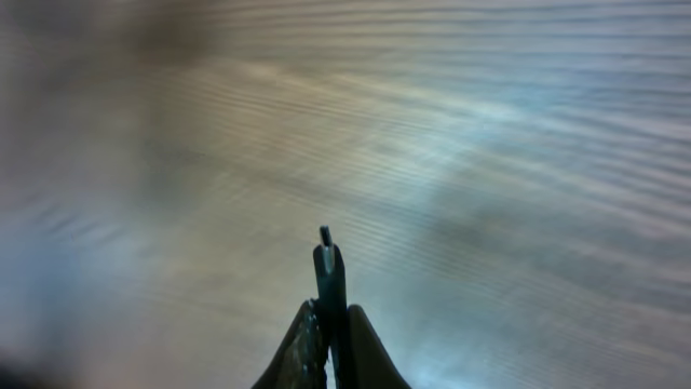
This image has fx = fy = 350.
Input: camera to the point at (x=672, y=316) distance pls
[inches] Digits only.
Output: 7.0
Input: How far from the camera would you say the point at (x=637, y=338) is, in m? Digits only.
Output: 0.183
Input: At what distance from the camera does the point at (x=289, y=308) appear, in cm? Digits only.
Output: 26.2
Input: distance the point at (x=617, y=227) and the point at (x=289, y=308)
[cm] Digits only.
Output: 21.2
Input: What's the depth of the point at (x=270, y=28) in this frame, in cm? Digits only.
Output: 25.0
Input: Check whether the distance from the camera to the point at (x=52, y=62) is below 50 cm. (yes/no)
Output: yes
